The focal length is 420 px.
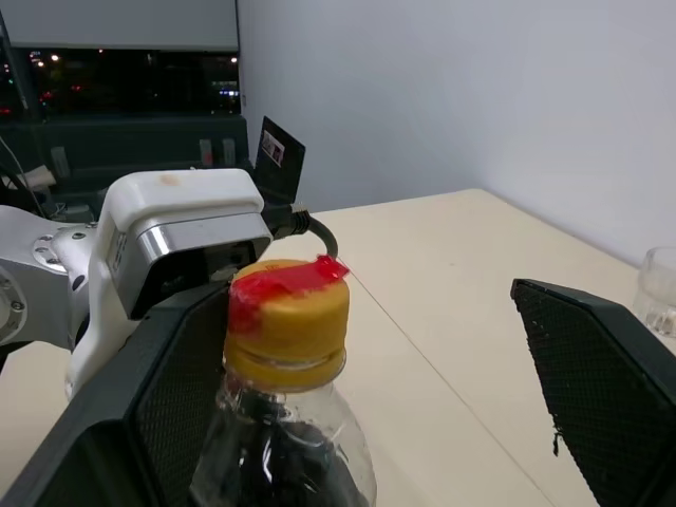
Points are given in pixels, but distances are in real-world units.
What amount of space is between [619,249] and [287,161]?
0.632m

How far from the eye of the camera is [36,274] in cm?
18.5

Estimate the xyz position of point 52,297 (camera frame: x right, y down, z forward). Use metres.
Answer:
(-0.125, 0.020, 0.188)

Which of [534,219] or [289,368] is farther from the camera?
[534,219]

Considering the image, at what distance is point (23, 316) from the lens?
0.635 ft

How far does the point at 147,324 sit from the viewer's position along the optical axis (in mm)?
73

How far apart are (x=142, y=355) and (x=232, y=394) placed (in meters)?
0.050

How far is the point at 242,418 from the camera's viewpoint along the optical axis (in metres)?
0.111

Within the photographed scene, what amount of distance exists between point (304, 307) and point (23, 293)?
166 mm

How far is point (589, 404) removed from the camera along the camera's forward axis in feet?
0.243

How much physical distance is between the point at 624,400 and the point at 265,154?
1033 millimetres

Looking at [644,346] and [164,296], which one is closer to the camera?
[644,346]

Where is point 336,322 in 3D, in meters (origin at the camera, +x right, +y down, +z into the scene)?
(0.001, 0.015, 0.094)

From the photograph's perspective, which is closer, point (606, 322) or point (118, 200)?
point (606, 322)

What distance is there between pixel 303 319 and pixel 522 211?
77.0 cm

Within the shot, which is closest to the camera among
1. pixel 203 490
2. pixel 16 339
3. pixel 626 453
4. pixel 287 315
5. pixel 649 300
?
pixel 626 453

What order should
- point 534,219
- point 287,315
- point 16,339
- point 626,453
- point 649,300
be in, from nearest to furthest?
point 626,453 < point 287,315 < point 16,339 < point 649,300 < point 534,219

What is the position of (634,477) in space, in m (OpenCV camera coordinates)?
(0.046, 0.034, 0.064)

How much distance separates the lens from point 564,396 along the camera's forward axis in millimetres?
82

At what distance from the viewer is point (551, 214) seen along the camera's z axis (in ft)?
2.381

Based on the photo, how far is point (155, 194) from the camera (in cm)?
11.1

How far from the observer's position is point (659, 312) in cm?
45.8

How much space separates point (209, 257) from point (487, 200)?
2.524 ft
